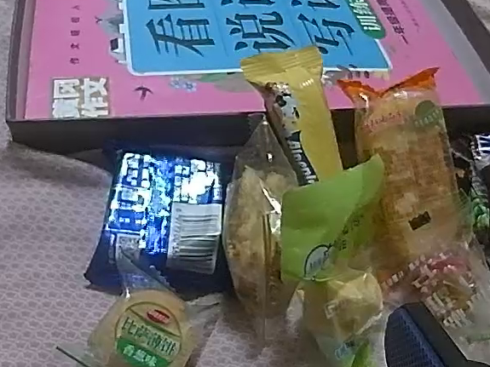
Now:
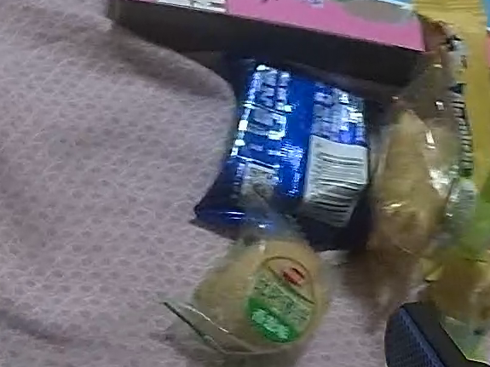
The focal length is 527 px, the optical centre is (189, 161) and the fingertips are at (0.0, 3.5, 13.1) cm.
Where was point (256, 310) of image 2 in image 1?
[126, 346]
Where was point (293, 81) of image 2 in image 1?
[155, 161]
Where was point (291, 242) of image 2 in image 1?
[156, 290]
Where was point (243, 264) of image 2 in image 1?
[114, 312]
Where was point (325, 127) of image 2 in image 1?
[184, 193]
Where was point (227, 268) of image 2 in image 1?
[105, 317]
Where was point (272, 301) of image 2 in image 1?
[140, 338]
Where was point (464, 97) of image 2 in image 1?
[301, 143]
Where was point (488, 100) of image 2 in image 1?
[331, 140]
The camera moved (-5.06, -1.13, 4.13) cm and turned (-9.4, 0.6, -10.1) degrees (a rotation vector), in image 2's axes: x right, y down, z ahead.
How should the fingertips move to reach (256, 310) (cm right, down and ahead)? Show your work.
Same point in image 1: (126, 346)
Lens distortion: small
Corrected for the turn = (126, 346) rotated by (9.4, -0.6, 10.1) degrees = (100, 240)
Parallax in x = 100 - 256 = -156 px
Pixels from centre = 100 - 189 = -89 px
Depth = (focal length × move right - pixels from centre × move ahead) / parallax = (527 × (-5.06) - (-89) × 4.13) / (-156) = (-2666.62 - (-367.57)) / (-156) = -2299.05 / (-156) = 14.7 cm
Right of the camera = (x - centre x) × depth / focal length = (256 - 189) × 14.7 / 527 = 1.9 cm
Down from the camera = (y - centre y) × depth / focal length = (310 - 161) × 14.7 / 527 = 4.2 cm
Offset = (right, down, depth) - fingertips = (1.9, 4.2, 14.7) - (0.0, 3.5, 13.1) = (1.9, 0.7, 1.6) cm
Would closing now pinch that exact spot? maybe
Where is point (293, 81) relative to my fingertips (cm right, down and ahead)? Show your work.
Same point in image 1: (155, 161)
Lens distortion: small
Corrected for the turn = (155, 161) rotated by (9.4, -0.6, 10.1) degrees = (157, 68)
Parallax in x = 157 - 293 = -136 px
Pixels from centre = 157 - 189 = -32 px
Depth = (focal length × move right - pixels from centre × move ahead) / parallax = (527 × (-5.06) - (-32) × 4.13) / (-136) = (-2666.62 - (-132.16)) / (-136) = -2534.46 / (-136) = 18.6 cm
Right of the camera = (x - centre x) × depth / focal length = (293 - 189) × 18.6 / 527 = 3.7 cm
Down from the camera = (y - centre y) × depth / focal length = (81 - 161) × 18.6 / 527 = -2.8 cm
Offset = (right, down, depth) - fingertips = (3.7, -2.8, 18.6) - (0.0, 3.5, 13.1) = (3.7, -6.3, 5.5) cm
Would closing now pinch that exact spot? no
